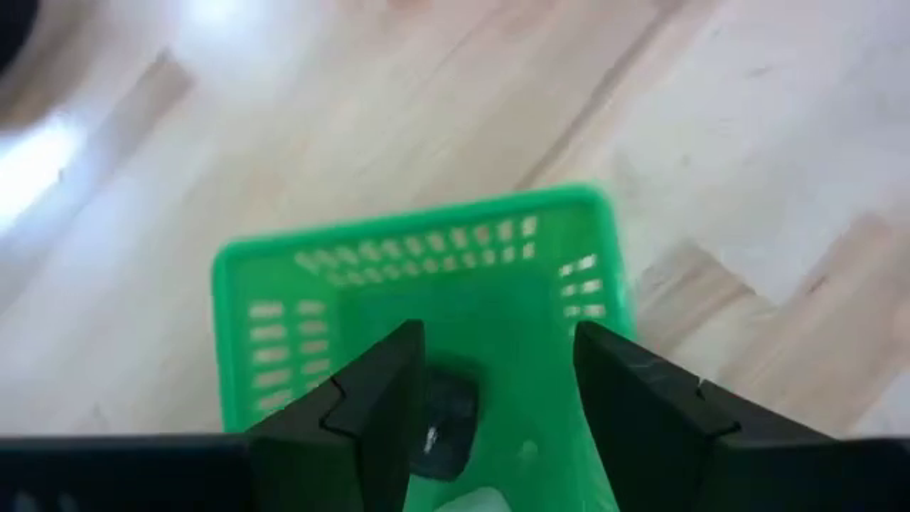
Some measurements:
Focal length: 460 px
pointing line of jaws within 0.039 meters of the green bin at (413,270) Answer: yep
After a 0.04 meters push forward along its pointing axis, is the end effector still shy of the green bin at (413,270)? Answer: yep
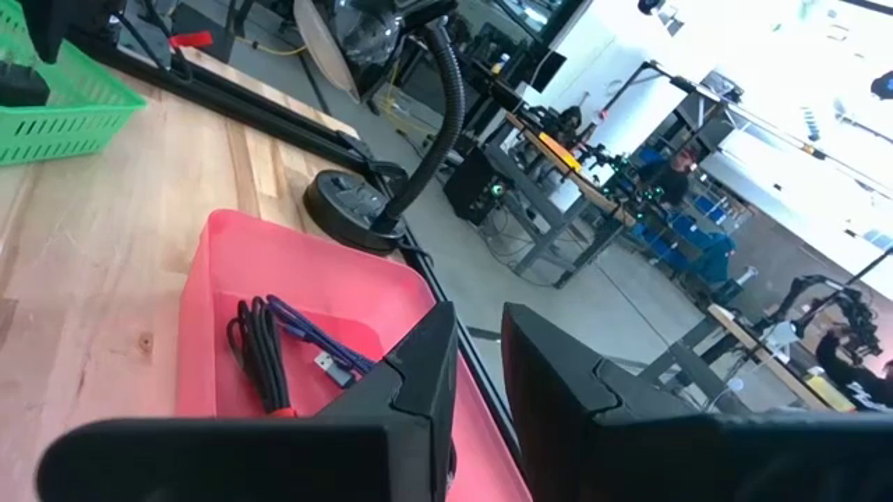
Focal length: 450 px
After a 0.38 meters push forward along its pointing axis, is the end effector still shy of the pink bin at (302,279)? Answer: nope
